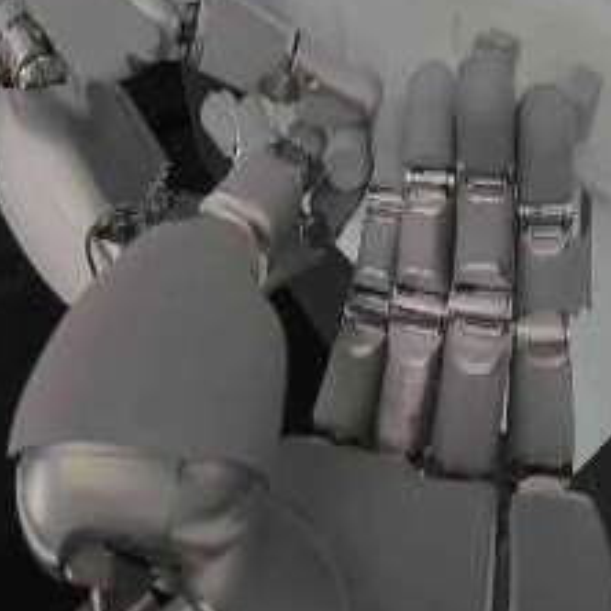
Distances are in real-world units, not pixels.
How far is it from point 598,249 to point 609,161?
3.6cm

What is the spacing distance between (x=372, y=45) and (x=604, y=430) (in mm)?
215

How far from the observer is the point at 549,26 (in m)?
0.10

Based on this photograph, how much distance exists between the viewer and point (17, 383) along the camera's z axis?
79.8 cm

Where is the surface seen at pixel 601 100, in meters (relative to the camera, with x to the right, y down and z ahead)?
(0.106, -0.053, 0.099)

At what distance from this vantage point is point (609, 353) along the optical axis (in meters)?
0.14

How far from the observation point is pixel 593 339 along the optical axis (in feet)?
0.49

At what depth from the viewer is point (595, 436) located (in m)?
0.17

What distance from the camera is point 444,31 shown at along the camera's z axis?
0.14 m

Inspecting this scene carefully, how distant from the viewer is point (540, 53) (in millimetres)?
111

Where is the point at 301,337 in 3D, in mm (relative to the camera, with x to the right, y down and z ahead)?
(-9, 58, 853)

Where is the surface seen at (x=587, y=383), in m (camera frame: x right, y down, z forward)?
(0.144, 0.038, 0.162)

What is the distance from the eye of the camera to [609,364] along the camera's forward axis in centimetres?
14.6

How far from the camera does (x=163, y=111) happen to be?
4.062ft

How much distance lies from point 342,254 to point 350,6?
0.18 m

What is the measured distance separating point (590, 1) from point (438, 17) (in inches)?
2.83
